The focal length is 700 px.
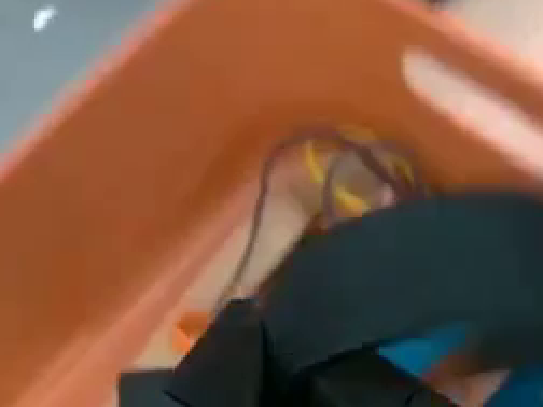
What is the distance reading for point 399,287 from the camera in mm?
91

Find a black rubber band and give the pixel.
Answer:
(449, 276)

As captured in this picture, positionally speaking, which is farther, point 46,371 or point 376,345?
point 46,371

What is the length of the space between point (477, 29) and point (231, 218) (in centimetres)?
11.0

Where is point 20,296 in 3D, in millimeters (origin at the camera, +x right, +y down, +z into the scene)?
(-70, 26, 187)

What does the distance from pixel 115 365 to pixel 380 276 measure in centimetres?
14.3

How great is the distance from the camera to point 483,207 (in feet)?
0.318

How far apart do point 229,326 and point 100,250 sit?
0.379 feet

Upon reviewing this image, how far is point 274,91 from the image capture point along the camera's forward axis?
0.204 meters

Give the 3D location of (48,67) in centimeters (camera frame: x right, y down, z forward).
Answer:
(-42.3, -25.7, 127.9)

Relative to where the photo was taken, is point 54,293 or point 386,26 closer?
point 386,26

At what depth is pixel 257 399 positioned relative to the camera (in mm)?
73

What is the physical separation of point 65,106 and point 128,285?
7.2 centimetres

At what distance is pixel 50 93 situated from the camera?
1.254 m

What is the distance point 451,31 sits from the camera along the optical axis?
161mm

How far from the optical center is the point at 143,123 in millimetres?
185

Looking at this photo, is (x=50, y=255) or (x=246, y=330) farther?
(x=50, y=255)

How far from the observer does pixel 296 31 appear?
186 mm
